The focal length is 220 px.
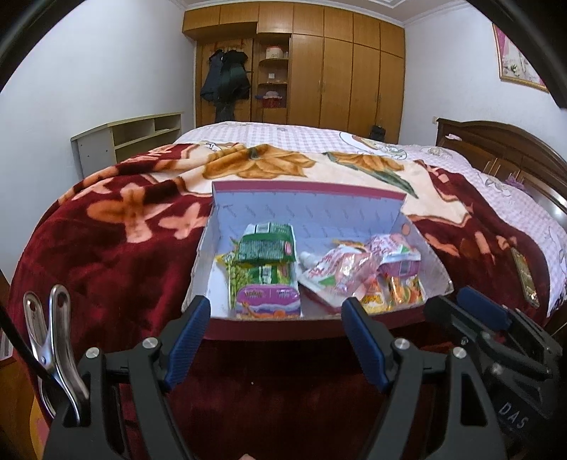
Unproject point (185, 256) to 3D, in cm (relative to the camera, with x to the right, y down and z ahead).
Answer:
(-11.4, 1.9, 26.6)

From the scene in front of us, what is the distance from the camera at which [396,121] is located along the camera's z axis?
236.5 cm

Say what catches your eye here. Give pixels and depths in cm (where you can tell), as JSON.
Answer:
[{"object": "wooden wardrobe", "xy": [339, 70], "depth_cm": 204.1}, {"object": "purple packet", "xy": [269, 301], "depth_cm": 19.1}, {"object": "open cardboard box", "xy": [312, 209], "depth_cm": 29.4}, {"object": "headboard", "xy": [502, 148]}, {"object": "pink checked sheet", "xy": [269, 132], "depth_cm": 91.7}, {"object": "small packet", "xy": [524, 279]}]

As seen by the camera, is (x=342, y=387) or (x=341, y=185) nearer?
(x=342, y=387)

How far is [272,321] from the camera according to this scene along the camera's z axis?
162mm

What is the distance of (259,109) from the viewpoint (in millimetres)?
2800

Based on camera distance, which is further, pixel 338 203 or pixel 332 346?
pixel 338 203

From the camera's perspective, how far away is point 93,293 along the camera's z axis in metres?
0.18

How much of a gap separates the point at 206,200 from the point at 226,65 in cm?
316.8

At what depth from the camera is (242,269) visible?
0.24m

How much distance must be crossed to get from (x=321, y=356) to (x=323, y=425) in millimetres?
71

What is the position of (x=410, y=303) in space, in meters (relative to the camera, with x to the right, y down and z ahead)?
(0.155, 0.069, 0.204)

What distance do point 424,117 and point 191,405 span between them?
301.0 centimetres

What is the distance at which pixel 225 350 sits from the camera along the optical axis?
0.18m

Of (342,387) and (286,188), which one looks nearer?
(342,387)

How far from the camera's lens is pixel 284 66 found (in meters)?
2.36

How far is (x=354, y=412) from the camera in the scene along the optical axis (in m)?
0.14

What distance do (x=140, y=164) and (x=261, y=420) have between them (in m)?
0.50
